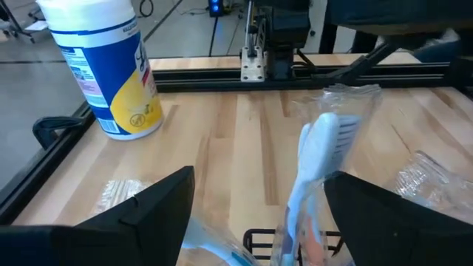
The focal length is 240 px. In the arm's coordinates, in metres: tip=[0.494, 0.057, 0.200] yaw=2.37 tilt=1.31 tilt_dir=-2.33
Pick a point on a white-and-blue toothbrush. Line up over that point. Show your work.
White-and-blue toothbrush: pixel (318, 159)
Where the gripper would land: below the image
Offset right in the image ≈ 0.023 m
Offset up in the image ≈ -0.005 m, after correcting for the viewing angle (in raw pixels, the point is above the landing spot)
Image right, in the arm's axes = (cos(yaw), sin(yaw)) = (cos(2.37), sin(2.37)) = (-0.717, 0.697)
Image up, in the arm's axes = (-sin(yaw), cos(yaw)) = (-0.697, -0.717)
Move = offset right × image right + offset up × image up = 0.023 × (-0.717, 0.697) + (-0.005) × (-0.697, -0.717) = (-0.013, 0.020) m
New position = tip + move = (0.494, 0.057) + (-0.013, 0.020) = (0.481, 0.077) m
Length of the move = √((-0.013)² + 0.020²) = 0.024 m
Already lined up (within 0.02 m)? 0.024 ≥ 0.02, so no
